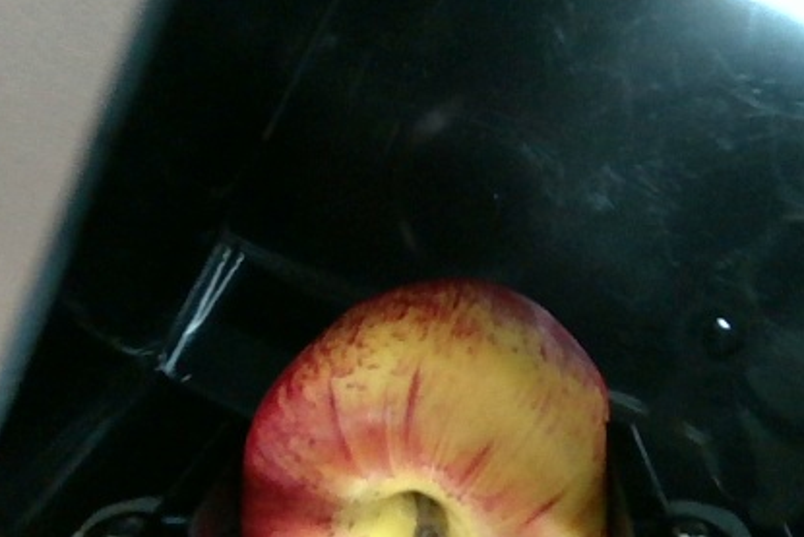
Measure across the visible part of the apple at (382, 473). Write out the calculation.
Actual size ≈ 6.4 cm
Endpoints: (243, 473), (607, 473)
Size in the image = 607 − 243 = 364 px
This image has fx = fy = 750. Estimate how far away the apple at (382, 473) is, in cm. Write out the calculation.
Distance = focal length × actual size ÷ size in the image = 750 × 6.4 ÷ 364 = 13.2 cm
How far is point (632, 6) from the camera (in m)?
0.197
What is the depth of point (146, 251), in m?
0.232
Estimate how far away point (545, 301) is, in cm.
23.0
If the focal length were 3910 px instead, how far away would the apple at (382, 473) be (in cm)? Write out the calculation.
Distance = focal length × actual size ÷ size in the image = 3910 × 6.4 ÷ 364 = 68.7 cm
